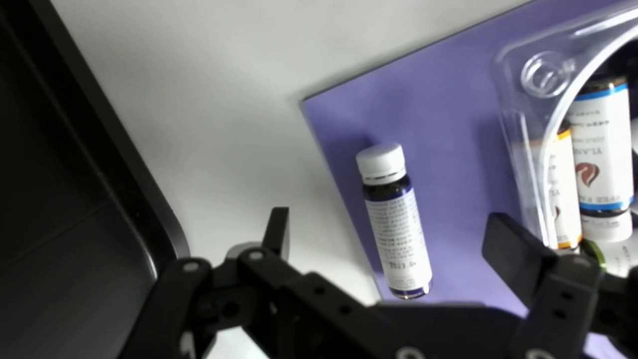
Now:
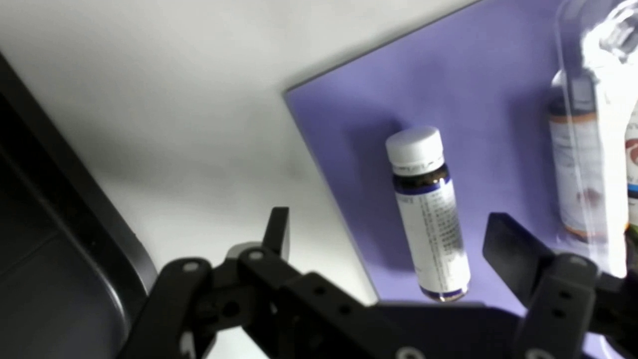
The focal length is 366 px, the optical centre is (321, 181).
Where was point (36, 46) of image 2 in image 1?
[107, 44]
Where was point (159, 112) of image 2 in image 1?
[203, 105]
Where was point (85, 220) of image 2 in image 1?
[133, 194]
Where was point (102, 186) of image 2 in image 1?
[150, 169]
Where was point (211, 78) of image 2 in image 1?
[249, 77]
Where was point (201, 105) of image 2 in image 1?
[238, 100]
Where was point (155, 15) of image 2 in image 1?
[206, 23]
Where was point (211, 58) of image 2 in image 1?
[250, 61]
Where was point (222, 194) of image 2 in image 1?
[250, 178]
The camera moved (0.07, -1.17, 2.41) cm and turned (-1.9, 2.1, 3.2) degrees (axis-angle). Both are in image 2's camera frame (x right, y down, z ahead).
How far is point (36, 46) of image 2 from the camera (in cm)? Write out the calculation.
Match in image 1: (107, 44)
Lens distortion: small
With the camera's turn undone = (107, 44) rotated by (1.9, -2.1, -3.2) degrees = (78, 40)
Disparity in x = 78 − 36 = 42 px
Pixels from centre = 78 − 321 = -243 px
Depth = (focal length × move right − pixels from centre × move ahead) / disparity = (366 × 0.07 − (-243) × 2.41) / 42 = (25.62 − (-585.63)) / 42 = 611.25 / 42 = 14.6 cm
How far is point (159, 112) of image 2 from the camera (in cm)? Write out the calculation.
Match in image 1: (203, 105)
Lens distortion: small
With the camera's turn undone = (203, 105) rotated by (1.9, -2.1, -3.2) degrees = (183, 98)
Disparity in x = 183 − 159 = 24 px
Pixels from centre = 183 − 321 = -138 px
Depth = (focal length × move right − pixels from centre × move ahead) / disparity = (366 × 0.07 − (-138) × 2.41) / 24 = (25.62 − (-332.58)) / 24 = 358.2 / 24 = 14.9 cm
